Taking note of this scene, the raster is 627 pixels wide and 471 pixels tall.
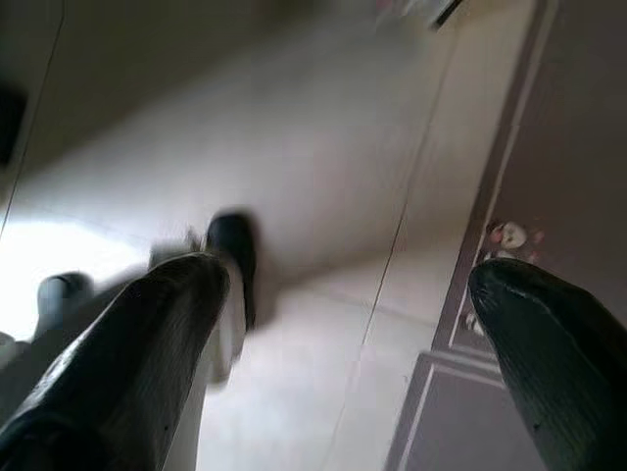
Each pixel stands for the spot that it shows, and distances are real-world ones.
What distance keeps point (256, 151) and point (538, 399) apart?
0.572 m

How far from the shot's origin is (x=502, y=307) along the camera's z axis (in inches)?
3.42

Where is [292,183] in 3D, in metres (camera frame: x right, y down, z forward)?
(-0.034, -0.072, 0.615)

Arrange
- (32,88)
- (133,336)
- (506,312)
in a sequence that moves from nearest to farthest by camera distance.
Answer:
1. (133,336)
2. (506,312)
3. (32,88)

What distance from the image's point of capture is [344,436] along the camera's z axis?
0.666 metres

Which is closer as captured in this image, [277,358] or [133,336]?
[133,336]

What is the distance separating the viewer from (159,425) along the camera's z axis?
0.222 ft

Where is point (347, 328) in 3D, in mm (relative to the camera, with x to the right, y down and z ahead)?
(54, 159, 647)

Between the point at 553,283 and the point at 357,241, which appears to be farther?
the point at 357,241

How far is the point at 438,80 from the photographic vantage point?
609 mm

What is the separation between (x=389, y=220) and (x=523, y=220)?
0.215 m

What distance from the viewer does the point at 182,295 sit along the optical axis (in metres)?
0.076

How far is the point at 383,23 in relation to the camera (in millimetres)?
601

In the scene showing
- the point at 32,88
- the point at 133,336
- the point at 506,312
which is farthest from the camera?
the point at 32,88

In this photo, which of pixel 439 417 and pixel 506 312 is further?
pixel 439 417

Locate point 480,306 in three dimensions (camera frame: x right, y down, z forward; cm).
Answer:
(4.1, 1.9, 9.9)

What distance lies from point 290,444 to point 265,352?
0.170 meters

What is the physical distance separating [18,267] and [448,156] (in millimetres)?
688

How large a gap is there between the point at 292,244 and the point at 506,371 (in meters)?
0.545

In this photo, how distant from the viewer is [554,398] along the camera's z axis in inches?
2.74

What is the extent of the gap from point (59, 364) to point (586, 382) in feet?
0.270

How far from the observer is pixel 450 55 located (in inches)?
23.82

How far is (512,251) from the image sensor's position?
0.636 m
